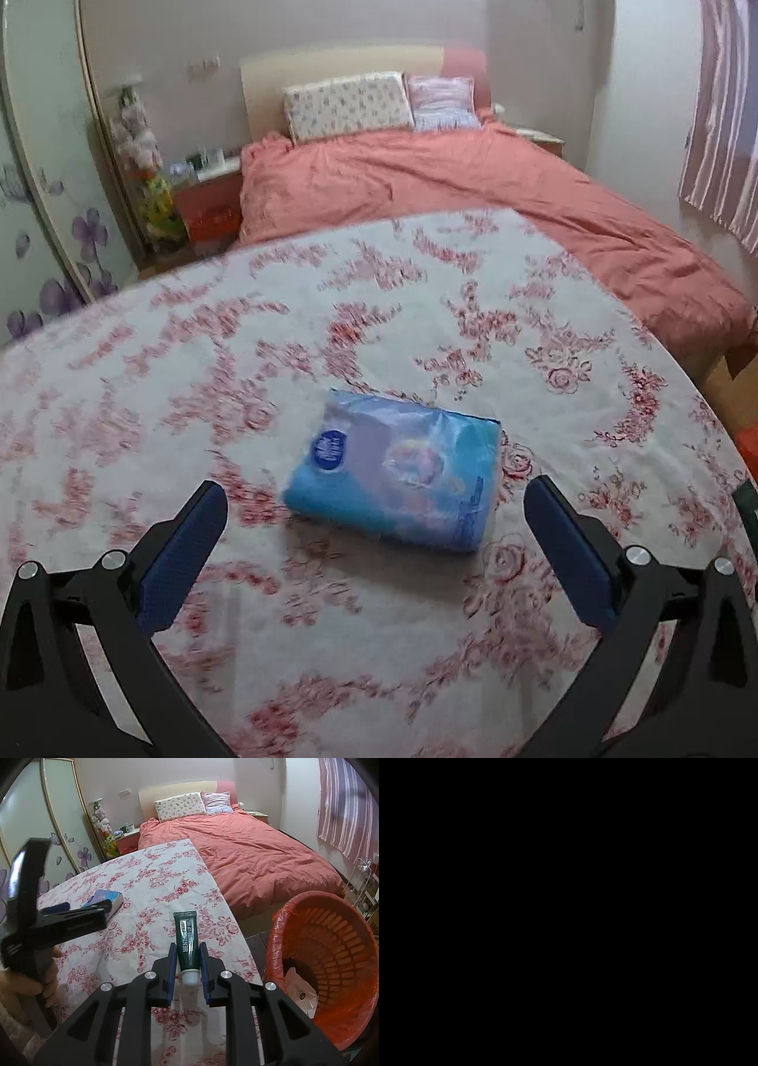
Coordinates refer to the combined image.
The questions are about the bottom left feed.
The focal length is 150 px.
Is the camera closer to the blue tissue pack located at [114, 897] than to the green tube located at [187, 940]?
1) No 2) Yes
1
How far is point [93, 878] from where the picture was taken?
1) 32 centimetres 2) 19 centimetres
1
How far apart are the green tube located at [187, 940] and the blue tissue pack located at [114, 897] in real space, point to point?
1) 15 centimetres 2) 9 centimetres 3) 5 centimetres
1
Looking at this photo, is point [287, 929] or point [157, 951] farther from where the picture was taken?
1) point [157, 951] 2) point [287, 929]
2
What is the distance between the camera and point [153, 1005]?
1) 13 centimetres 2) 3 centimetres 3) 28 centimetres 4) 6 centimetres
4
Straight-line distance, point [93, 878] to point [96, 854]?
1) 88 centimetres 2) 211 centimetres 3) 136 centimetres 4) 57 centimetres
2
